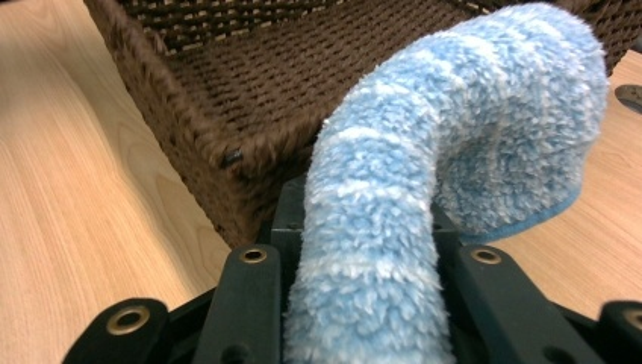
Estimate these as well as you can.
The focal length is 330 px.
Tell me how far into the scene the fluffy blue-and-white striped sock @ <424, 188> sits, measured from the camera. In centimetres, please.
7.5 centimetres

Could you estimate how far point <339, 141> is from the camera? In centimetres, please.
7.8 centimetres

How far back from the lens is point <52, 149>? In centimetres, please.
25.0 centimetres

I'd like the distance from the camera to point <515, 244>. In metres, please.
0.213 metres

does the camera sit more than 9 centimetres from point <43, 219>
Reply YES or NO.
YES

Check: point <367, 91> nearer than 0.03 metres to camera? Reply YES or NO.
NO

